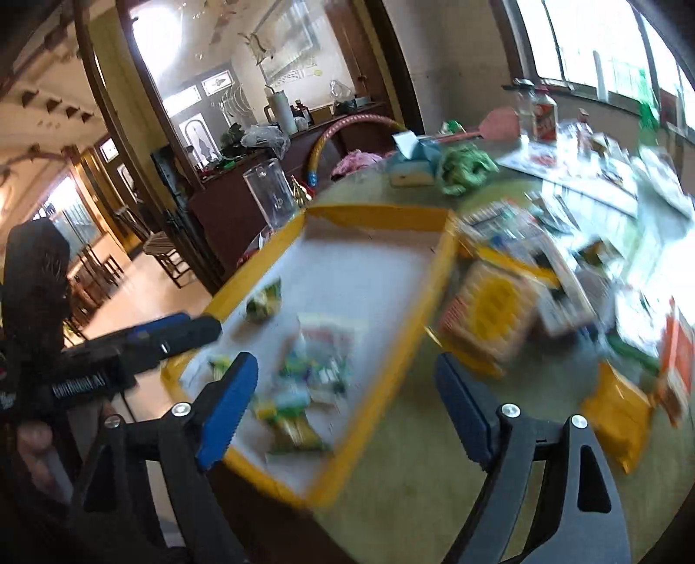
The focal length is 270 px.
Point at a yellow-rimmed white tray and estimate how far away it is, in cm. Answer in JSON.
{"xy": [378, 213], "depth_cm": 34.0}
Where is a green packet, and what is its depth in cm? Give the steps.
Position in the image: (263, 302)
Edge pixels: (257, 291), (274, 315)
Span in the image = sqrt((274 - 257)**2 + (315 - 291)**2) = 29 px
Real span ~ 3.4 cm
Depth = focal length * real span / span in the image = 270 * 3.4 / 29 = 31.7 cm
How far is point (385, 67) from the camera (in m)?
1.31
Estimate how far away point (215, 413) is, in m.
0.07
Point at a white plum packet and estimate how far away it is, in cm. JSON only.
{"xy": [330, 343], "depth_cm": 24.2}
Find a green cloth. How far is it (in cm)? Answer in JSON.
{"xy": [467, 167], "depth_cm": 39.1}
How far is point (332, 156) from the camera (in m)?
1.36
